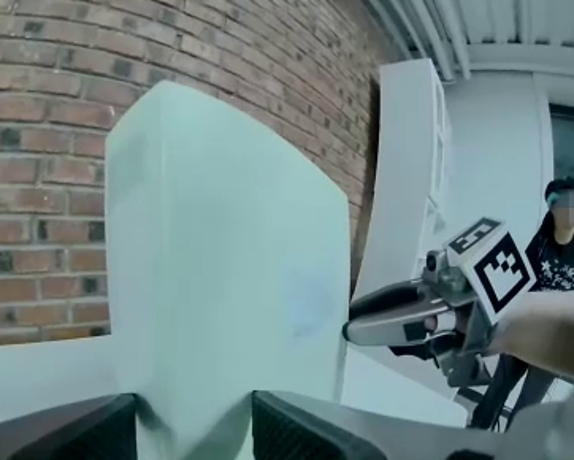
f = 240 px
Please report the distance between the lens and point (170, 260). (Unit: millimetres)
About 85 millimetres.
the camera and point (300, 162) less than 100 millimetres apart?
no
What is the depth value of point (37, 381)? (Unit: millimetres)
Approximately 185 millimetres.
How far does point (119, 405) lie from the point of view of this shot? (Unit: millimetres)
It's about 66 millimetres away.
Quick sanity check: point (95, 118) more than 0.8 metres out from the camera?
no
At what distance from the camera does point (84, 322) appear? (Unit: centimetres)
35.6 centimetres.
